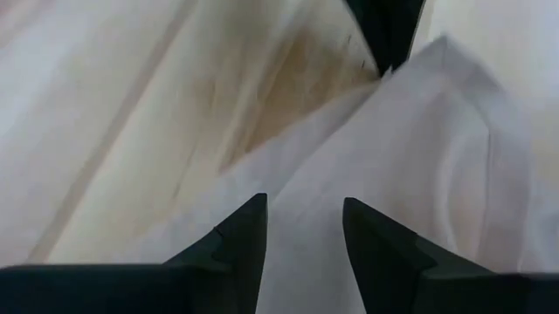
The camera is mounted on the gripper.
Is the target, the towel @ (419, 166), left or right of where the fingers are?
Right.
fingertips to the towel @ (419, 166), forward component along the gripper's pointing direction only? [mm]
32 millimetres.
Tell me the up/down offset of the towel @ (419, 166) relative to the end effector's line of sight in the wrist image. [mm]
4 millimetres up.
